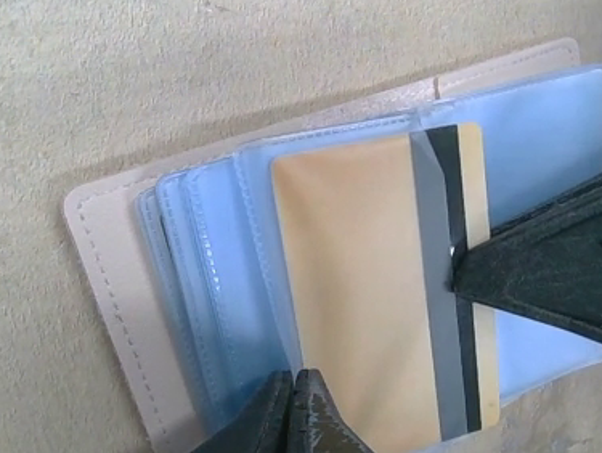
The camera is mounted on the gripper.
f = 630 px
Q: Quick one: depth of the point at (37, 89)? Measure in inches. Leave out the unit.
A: 5.2
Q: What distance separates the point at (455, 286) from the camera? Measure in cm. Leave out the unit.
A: 16.1
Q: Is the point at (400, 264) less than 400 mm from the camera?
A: yes
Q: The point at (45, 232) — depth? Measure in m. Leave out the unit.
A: 0.133
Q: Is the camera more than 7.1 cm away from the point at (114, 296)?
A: yes
